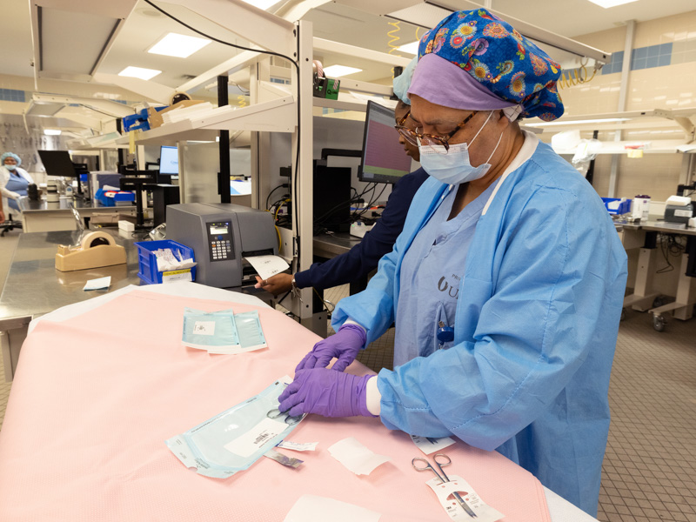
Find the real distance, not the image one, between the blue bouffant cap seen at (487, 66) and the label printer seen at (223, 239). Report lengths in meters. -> approx. 1.065m
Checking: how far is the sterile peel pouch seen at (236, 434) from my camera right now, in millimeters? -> approx. 971mm
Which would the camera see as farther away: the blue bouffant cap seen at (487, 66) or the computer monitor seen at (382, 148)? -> the computer monitor
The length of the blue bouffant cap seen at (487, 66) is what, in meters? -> approx. 0.257m
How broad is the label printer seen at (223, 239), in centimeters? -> approx. 27.4cm
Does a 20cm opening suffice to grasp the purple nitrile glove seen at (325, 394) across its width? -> yes
